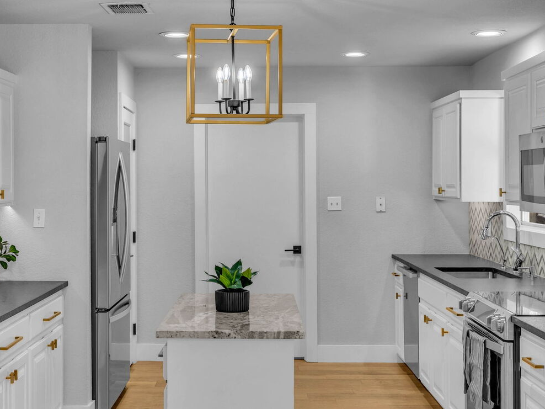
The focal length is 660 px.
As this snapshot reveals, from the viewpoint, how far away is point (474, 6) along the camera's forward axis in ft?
12.4

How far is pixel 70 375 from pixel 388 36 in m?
3.02

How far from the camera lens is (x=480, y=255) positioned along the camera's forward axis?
5.44 m

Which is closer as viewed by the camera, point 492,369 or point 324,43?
point 492,369

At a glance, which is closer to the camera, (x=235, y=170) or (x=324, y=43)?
(x=324, y=43)

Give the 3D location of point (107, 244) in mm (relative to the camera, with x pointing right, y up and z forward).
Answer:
(-1047, -256, 4156)

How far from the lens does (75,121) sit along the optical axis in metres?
3.98

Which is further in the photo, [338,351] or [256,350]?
[338,351]

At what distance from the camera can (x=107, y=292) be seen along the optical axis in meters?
4.14

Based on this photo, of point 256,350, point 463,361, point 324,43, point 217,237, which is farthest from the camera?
point 217,237

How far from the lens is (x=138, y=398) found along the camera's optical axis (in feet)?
15.1

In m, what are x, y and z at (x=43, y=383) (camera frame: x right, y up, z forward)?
(-1.26, -0.99, 3.59)

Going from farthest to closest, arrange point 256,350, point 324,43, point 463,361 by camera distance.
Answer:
point 324,43
point 463,361
point 256,350

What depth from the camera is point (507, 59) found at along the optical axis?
485 cm

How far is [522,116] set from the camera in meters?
3.85

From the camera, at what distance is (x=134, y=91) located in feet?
18.2

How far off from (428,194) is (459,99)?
3.56ft

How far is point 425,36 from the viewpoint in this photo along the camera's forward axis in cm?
452

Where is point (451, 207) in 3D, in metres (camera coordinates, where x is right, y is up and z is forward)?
(1.51, -0.02, 5.68)

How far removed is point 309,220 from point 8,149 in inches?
102

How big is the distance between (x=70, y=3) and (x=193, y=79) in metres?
1.13

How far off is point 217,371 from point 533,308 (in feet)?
4.95

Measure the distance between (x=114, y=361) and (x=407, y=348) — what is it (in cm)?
227
